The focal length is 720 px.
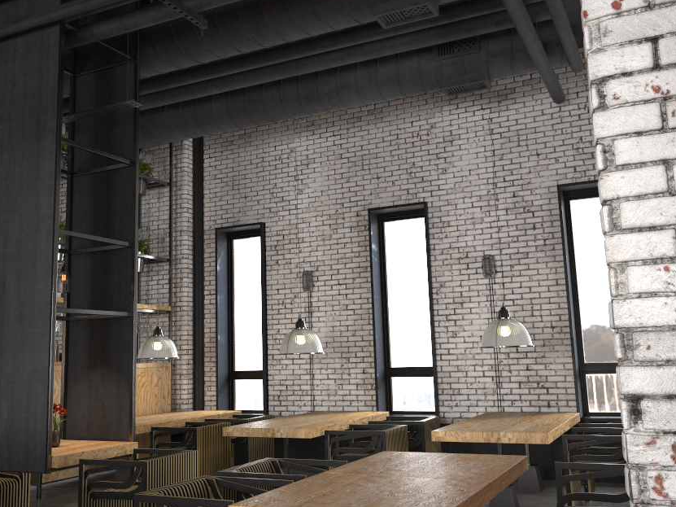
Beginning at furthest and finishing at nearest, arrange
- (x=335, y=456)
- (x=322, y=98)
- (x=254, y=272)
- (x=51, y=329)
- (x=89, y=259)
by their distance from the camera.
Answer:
(x=254, y=272)
(x=322, y=98)
(x=335, y=456)
(x=89, y=259)
(x=51, y=329)

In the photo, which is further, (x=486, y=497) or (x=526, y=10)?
(x=526, y=10)

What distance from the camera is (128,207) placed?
6597 millimetres

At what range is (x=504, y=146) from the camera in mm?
8930

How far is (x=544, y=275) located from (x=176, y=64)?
189 inches

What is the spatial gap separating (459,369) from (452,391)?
0.28 metres

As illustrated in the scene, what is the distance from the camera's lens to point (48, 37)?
19.3ft

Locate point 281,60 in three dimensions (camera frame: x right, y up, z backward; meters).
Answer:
(-0.60, 2.03, -7.54)

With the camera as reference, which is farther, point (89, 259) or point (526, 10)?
point (89, 259)

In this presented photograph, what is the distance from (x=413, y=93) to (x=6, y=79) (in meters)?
4.18

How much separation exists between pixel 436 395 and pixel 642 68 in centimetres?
761

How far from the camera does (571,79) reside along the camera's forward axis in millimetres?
8678

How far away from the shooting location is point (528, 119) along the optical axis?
29.0ft

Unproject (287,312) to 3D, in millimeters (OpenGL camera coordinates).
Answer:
(-695, -804, -9927)

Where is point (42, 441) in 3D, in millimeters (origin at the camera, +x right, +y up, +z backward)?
(-2222, -1413, -5396)

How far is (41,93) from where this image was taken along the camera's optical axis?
5854 mm

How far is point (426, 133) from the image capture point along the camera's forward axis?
30.8ft

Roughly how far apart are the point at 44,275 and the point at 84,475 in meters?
1.56

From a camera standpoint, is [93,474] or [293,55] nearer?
[293,55]

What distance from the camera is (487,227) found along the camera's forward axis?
891cm

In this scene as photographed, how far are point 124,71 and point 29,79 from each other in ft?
3.54

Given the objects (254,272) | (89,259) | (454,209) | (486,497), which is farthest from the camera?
(254,272)

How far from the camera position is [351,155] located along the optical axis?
9.79m
